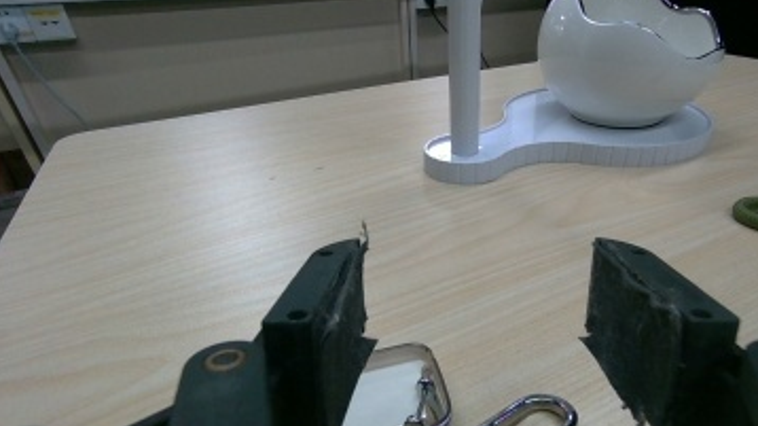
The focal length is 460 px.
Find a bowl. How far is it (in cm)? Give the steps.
Pixel: (629, 49)
Edges: (538, 56), (723, 56)
Size in pixels = 723 - 538 = 185 px
Actual size ≈ 12.6 cm
Depth = focal length * actual size / size in pixels = 460 * 12.6 / 185 = 31.3 cm
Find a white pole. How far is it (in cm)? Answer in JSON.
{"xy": [466, 121], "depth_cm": 30.6}
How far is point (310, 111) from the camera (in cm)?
45.5
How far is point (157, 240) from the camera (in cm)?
24.8
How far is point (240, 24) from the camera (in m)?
1.40
